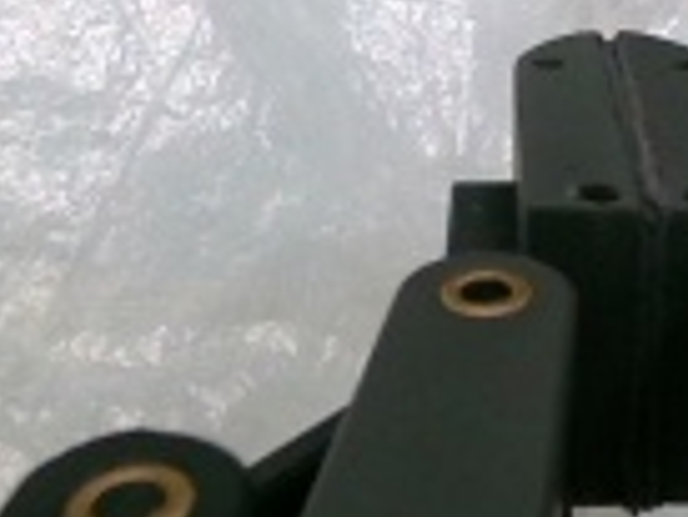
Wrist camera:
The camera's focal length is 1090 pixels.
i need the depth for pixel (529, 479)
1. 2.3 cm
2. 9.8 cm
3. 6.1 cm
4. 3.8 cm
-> 3
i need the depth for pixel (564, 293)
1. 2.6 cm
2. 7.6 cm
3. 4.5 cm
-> 2
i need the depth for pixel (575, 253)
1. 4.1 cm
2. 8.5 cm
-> 2
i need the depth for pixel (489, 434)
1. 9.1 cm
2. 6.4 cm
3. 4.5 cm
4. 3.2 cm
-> 2
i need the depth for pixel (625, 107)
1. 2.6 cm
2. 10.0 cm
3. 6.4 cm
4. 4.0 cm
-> 2
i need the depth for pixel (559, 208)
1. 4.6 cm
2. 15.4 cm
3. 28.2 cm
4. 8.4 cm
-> 4
